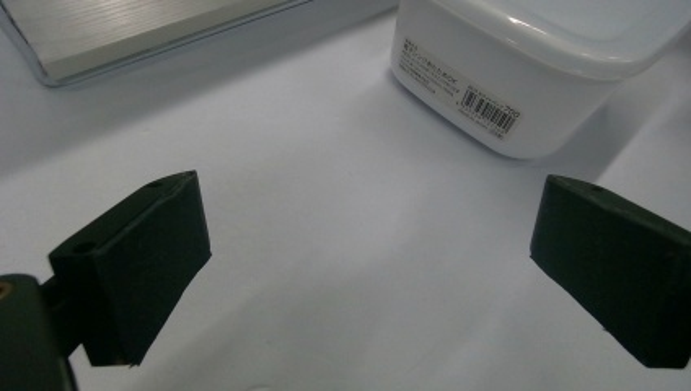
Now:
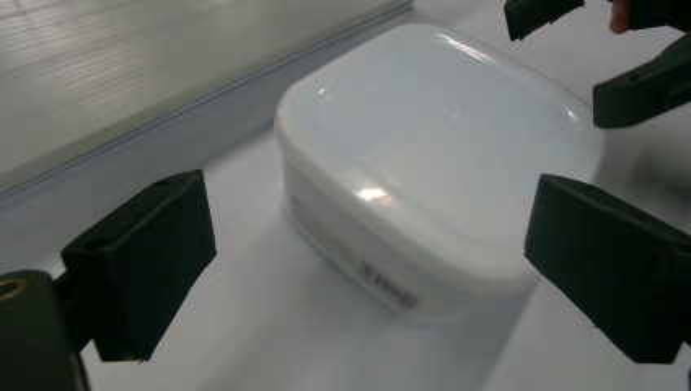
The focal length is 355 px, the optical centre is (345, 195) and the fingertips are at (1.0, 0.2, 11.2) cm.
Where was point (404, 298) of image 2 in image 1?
[503, 120]
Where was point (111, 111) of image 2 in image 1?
out of view
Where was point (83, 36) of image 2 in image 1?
out of view
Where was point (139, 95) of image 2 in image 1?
out of view
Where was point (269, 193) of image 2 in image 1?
[376, 62]
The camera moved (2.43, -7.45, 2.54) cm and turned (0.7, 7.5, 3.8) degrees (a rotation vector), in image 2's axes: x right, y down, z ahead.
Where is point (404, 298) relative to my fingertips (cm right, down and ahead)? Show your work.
Match in image 1: (503, 120)
Lens distortion: small
With the camera's turn undone = (503, 120) rotated by (-0.7, -7.5, -3.8) degrees = (445, 120)
Shift in y = 120 − 298 = -178 px
Pixels from centre = 120 − 195 = -75 px
Depth = (focal length × move down − pixels from centre × move ahead) ÷ shift = (355 × (-7.45) − (-75) × 2.54) ÷ (-178) = (-2644.75 − (-190.5)) ÷ (-178) = -2454.25 ÷ (-178) = 13.8 cm
Right of the camera = (x − centre x) × depth ÷ focal length = (404 − 345) × 13.8 ÷ 355 = 2.3 cm
Down from the camera = (y − centre y) × depth ÷ focal length = (298 − 195) × 13.8 ÷ 355 = 4.0 cm
From the fingertips = (right, down, depth) − fingertips = (2.3, 4.0, 13.8) − (1.0, 0.2, 11.2) = (1.3, 3.8, 2.6) cm
Would the fingertips close on that exact spot? no
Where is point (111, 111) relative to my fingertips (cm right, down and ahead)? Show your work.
Match in image 1: out of view, so can't triangulate
Estimated depth ≈ 18.3 cm
Right of the camera ≈ -12.2 cm
Down from the camera ≈ -4.4 cm
From the fingertips = (right, down, depth) − fingertips = (-12.2, -4.4, 18.3) − (1.0, 0.2, 11.2) = (-13.2, -4.6, 7.1) cm
Would the fingertips close on that exact spot? no
